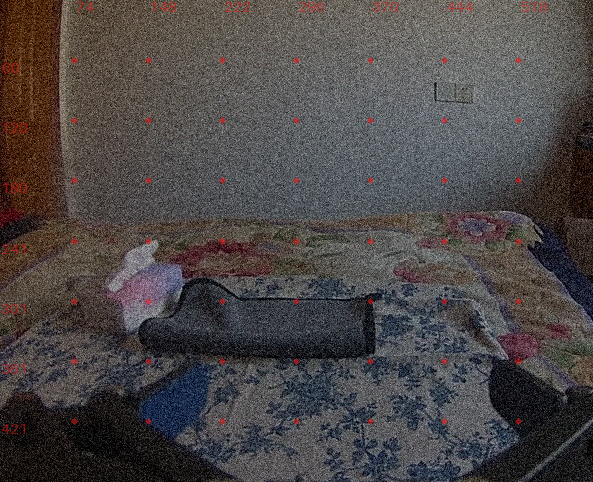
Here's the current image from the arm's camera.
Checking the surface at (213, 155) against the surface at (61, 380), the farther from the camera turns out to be the surface at (213, 155).
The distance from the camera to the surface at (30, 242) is 3.0 feet.
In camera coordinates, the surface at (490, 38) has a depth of 4.9 feet.
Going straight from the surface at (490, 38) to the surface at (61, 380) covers 6.0 feet.
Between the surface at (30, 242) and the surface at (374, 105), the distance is 4.4 feet.
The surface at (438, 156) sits 5.5 feet from the camera.
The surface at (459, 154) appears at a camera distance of 5.4 feet.
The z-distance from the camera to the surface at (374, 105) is 5.5 feet.
